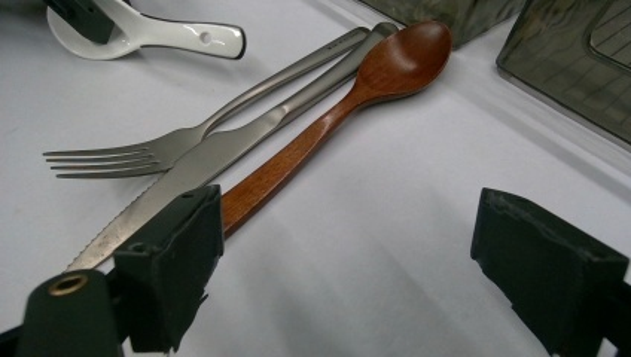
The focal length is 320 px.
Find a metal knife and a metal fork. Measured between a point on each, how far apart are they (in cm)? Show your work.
Metal knife: pixel (223, 145), depth ~ 15.8 cm
Metal fork: pixel (148, 158), depth ~ 15.3 cm
Difference in the image plane ~ 3.6 cm
Depth difference = 15.8 - 15.3 = 0.5 cm
Distance = sqrt(difference in the image plane**2 + depth difference**2) = sqrt(3.6**2 + 0.5**2) = 3.6 cm
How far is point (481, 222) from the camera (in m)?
0.090
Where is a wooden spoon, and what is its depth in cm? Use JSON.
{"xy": [404, 63], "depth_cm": 17.5}
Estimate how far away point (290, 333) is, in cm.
11.0
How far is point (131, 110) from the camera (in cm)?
18.0
